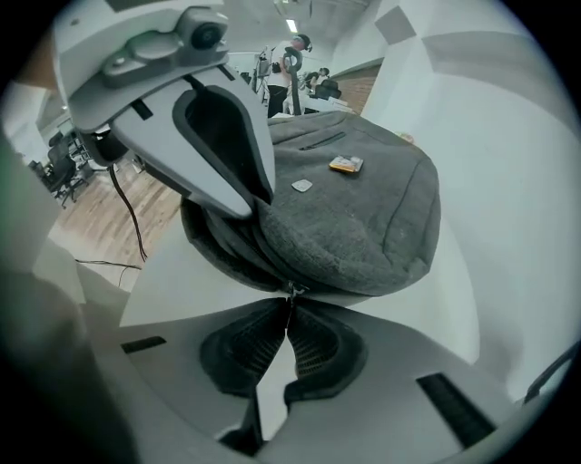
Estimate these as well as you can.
Q1. Can you tell how much farther the camera is from the spot at (x=281, y=126) than from the spot at (x=256, y=143)?
A) 12 cm B) 5 cm C) 19 cm D) 8 cm
A1. A

Q2. Is it the spot at (x=238, y=195) or the spot at (x=335, y=118) that's farther from the camera?
A) the spot at (x=238, y=195) B) the spot at (x=335, y=118)
A2. B

Q3. Check whether the distance from the camera to the spot at (x=297, y=120) exceeds 15 cm.
A) No B) Yes
A3. B

Q4. Distance of the spot at (x=266, y=148) relative to the spot at (x=256, y=143)? No need to be exact.
A4. 1 cm

